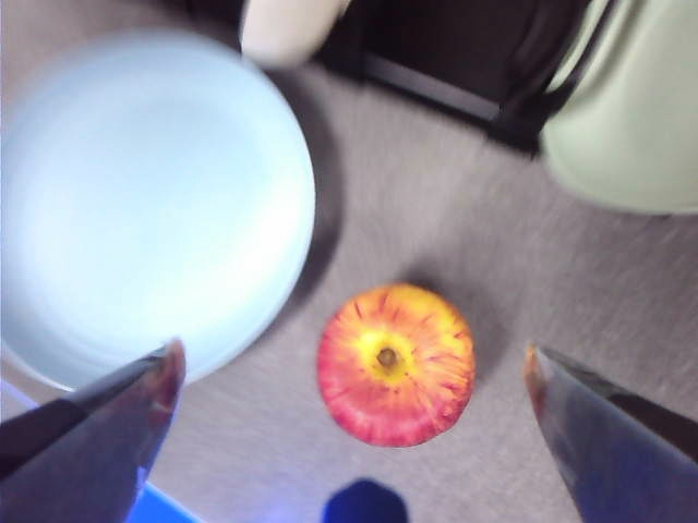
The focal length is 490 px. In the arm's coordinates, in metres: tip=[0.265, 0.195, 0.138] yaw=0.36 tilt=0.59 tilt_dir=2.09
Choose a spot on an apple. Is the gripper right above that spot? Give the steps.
Apple: at (396, 359)
Where the gripper would land: (371, 357)
Gap right in the image ~ 0.010 m
Gap up in the image ~ -0.001 m
Image right, in the arm's axes = (cos(yaw), sin(yaw)) = (cos(0.36), sin(0.36)) = (0.936, 0.352)
Image up, in the arm's axes = (-sin(yaw), cos(yaw)) = (-0.352, 0.936)
Move = gap right * image right + gap up * image up = 0.010 * (0.936, 0.352) + (-0.001) * (-0.352, 0.936) = (0.010, 0.003) m
New position = tip + move = (0.265, 0.195) + (0.010, 0.003) = (0.275, 0.198) m
Distance to move = sqrt(0.010**2 + 0.003**2) = 0.010 m
Lined up (within 0.02 m)? 0.010 < 0.02, so yes
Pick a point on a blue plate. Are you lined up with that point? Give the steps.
Blue plate: at (158, 190)
Where the gripper would land: (371, 357)
Gap right in the image ~ -0.124 m
Gap up in the image ~ 0.093 m
Image right, in the arm's axes = (cos(yaw), sin(yaw)) = (cos(0.36), sin(0.36)) = (0.936, 0.352)
Image up, in the arm's axes = (-sin(yaw), cos(yaw)) = (-0.352, 0.936)
Move = gap right * image right + gap up * image up = -0.124 * (0.936, 0.352) + 0.093 * (-0.352, 0.936) = (-0.149, 0.043) m
New position = tip + move = (0.265, 0.195) + (-0.149, 0.043) = (0.116, 0.238) m
Distance to move = sqrt((-0.149)**2 + 0.043**2) = 0.155 m
Lined up (within 0.02 m)? 0.155 >= 0.02, so no
